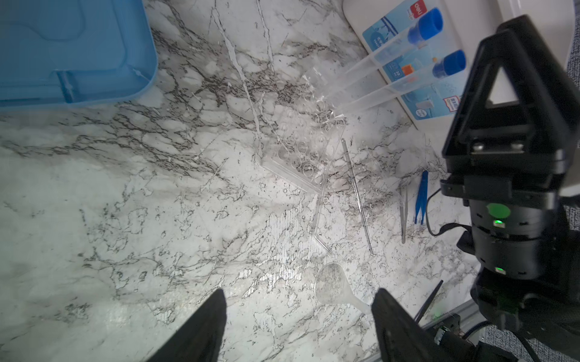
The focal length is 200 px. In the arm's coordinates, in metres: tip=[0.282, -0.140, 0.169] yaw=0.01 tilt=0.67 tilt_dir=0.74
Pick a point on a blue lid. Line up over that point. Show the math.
Blue lid: pixel (79, 57)
Going straight down, the gripper lands at: (224, 228)
Offset right in the picture ≈ -0.113 m
Offset up in the picture ≈ 0.149 m
Picture right, in the arm's axes = (cos(yaw), sin(yaw)) = (cos(0.01), sin(0.01)) = (1.000, 0.010)
Picture up, in the arm's axes = (-sin(yaw), cos(yaw)) = (-0.010, 1.000)
Move = offset right * picture right + offset up * picture up = -0.113 * (1.000, 0.010) + 0.149 * (-0.010, 1.000) = (-0.114, 0.148) m
Goal = tip + move = (0.282, -0.140) + (-0.114, 0.148) = (0.168, 0.008) m
Distance to move = sqrt((-0.114)^2 + 0.148^2) = 0.187 m
Already lined up (within 0.02 m)? 0.187 >= 0.02, so no
